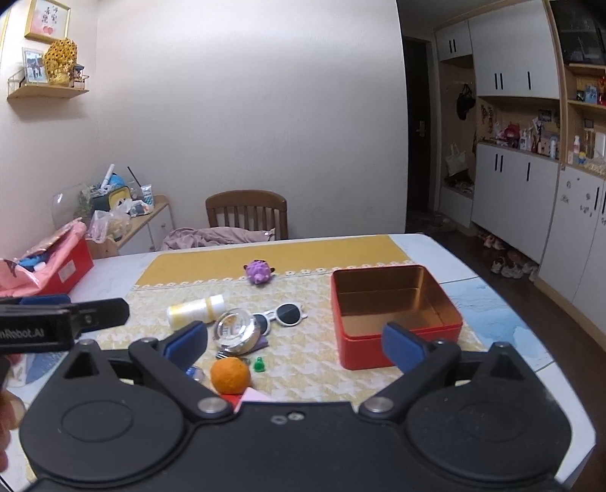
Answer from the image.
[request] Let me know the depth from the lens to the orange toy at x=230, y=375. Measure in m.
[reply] 0.322 meters.
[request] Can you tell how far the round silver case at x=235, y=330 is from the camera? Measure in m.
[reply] 0.417 meters.
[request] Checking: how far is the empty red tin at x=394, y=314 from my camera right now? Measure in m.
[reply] 0.468 meters.
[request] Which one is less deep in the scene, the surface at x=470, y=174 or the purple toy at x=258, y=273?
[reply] The purple toy at x=258, y=273.
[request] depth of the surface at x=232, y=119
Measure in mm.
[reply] 1225 millimeters.
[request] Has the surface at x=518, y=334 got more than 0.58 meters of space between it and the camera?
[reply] No.
